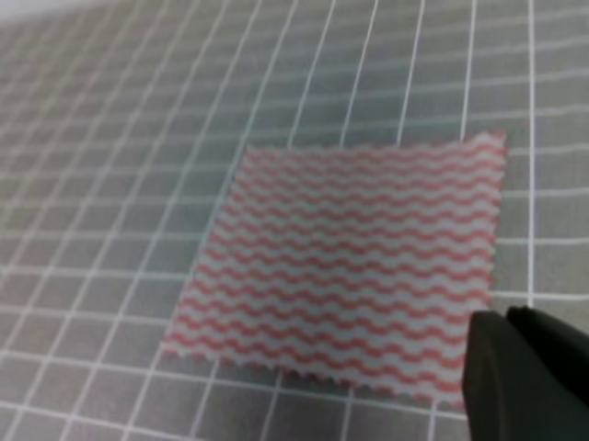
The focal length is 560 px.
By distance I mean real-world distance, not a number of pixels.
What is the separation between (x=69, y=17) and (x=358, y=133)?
517 millimetres

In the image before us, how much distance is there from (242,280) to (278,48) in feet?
0.901

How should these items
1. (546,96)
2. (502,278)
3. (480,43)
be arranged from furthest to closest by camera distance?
(480,43) > (546,96) > (502,278)

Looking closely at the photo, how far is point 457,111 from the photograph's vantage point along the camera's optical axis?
0.438 meters

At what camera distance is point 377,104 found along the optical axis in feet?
1.547

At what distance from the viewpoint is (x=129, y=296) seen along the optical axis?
17.19 inches

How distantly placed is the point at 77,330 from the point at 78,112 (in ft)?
0.939

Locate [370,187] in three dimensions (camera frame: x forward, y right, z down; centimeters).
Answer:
(41.9, 6.4, -3.7)

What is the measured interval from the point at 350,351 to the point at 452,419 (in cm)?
7.1

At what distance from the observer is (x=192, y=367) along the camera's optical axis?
380 mm

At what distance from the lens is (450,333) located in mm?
333

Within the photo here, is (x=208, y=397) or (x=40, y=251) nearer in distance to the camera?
(x=208, y=397)

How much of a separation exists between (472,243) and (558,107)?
13.1cm

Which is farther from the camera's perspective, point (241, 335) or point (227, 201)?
point (227, 201)

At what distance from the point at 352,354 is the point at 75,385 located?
20.3 cm

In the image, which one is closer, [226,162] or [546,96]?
[546,96]

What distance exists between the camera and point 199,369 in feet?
1.237

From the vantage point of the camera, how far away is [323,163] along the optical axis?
0.450 meters

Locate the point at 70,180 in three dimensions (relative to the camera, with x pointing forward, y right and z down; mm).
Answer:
(550, -209, -55)

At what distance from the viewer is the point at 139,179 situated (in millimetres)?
517

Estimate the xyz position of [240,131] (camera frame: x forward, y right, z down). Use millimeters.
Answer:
(510, -40, -96)

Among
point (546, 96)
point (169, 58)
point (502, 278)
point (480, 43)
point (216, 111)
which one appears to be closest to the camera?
point (502, 278)

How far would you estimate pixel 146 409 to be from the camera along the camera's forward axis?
37.3cm
